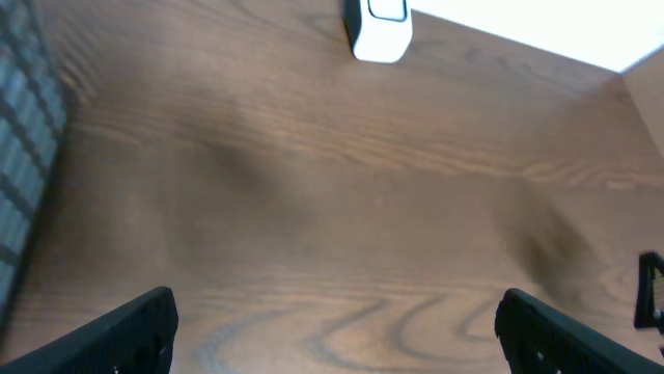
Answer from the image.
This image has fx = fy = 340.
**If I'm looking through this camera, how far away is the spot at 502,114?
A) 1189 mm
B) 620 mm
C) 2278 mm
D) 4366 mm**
B)

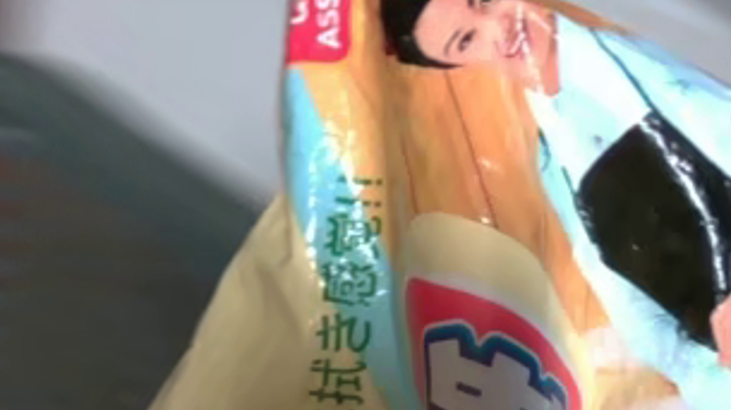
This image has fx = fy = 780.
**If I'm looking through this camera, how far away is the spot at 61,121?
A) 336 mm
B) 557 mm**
A)

